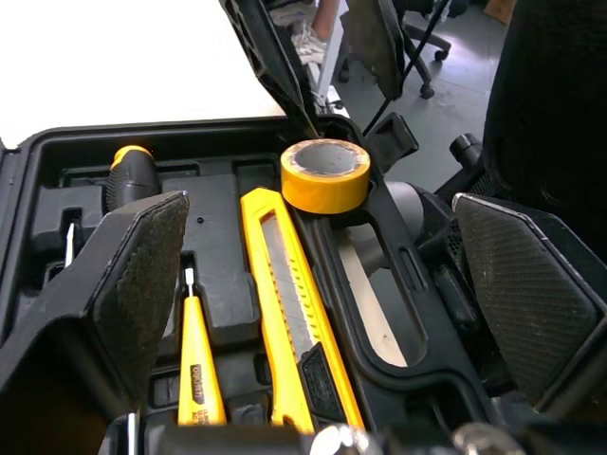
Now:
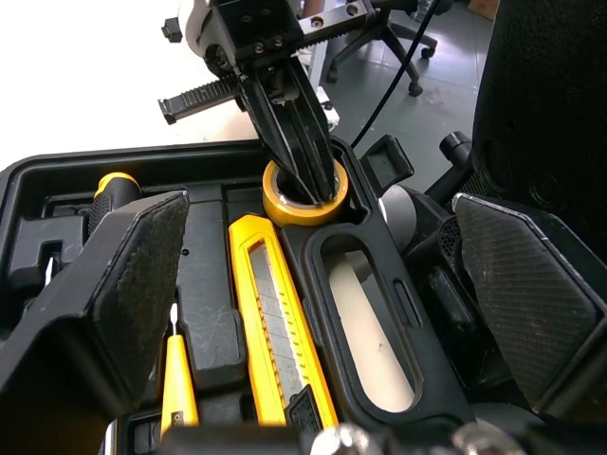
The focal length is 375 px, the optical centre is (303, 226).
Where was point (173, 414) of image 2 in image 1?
[191, 367]
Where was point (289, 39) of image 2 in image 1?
moved
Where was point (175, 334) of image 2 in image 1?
[192, 295]
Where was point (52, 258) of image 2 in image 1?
[73, 224]
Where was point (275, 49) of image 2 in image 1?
moved
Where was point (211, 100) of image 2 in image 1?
moved
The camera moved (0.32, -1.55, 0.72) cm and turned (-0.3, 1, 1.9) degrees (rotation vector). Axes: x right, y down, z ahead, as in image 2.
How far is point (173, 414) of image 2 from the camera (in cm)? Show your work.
In image 1: (191, 367)
Lens distortion: small
With the camera's turn undone = (191, 367) rotated by (0.3, -1, -1.9) degrees = (189, 369)
Disparity in y = 369 − 414 = -45 px
Pixels from centre = 369 − 226 = 143 px
Depth = (focal length × move down − pixels from centre × move ahead) / disparity = (375 × (-1.55) − 143 × 0.72) / (-45) = (-581.25 − 102.96) / (-45) = -684.21 / (-45) = 15.2 cm
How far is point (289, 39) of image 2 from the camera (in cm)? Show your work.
In image 1: it moved, so can't triangulate
Estimated depth ≈ 19.7 cm
